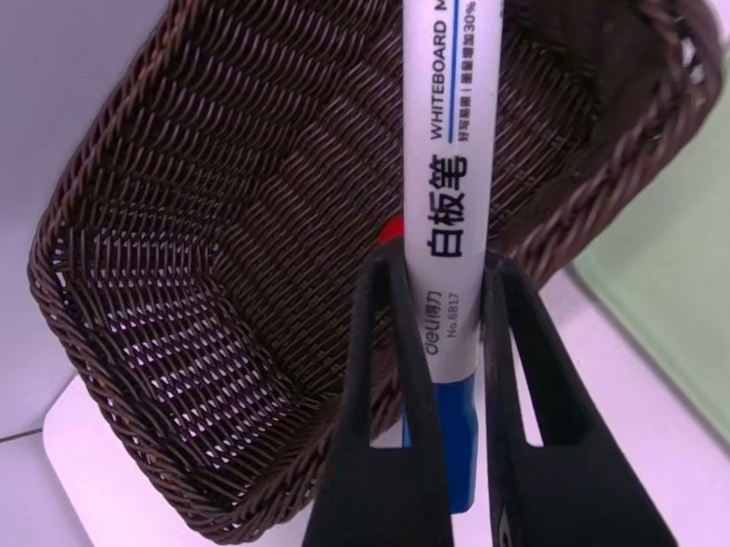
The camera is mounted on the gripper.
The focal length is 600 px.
| the surface at column 155, row 97 depth (from camera) | 28.7 cm. |
| depth at the surface at column 39, row 39 | 26.3 cm. |
| measured depth of the surface at column 542, row 31 | 27.0 cm. |
| point-to-point distance the surface at column 155, row 97–the surface at column 622, row 198 | 21.5 cm. |
| camera range gap the surface at column 78, row 300 over the surface at column 622, row 198 | 14.3 cm. |
| the surface at column 542, row 31–the surface at column 20, row 219 distance | 28.7 cm. |
| the surface at column 20, row 219 distance from viewpoint | 33.4 cm. |
